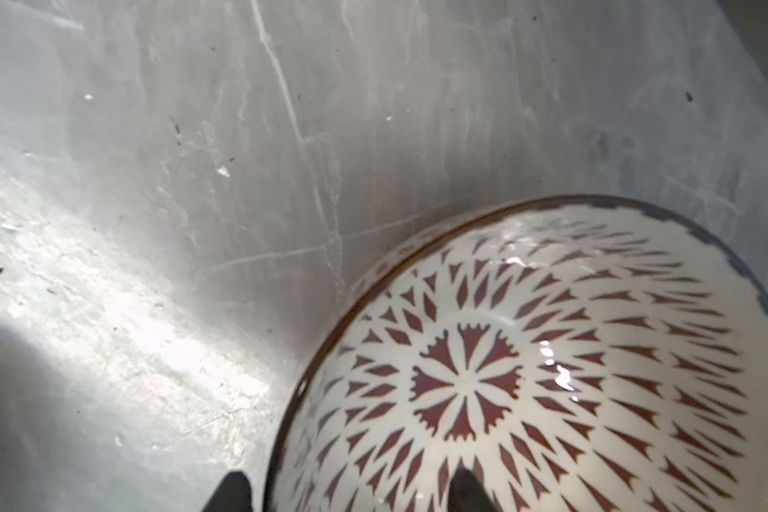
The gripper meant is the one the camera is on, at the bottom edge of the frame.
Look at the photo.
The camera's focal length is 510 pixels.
Quick one: lateral offset from the jaws to the patterned bowl located at (560, 353)?
right 0.059 m
Going 0.04 m along the direction the fingers point: short of the patterned bowl located at (560, 353) still? Answer yes or no.
yes
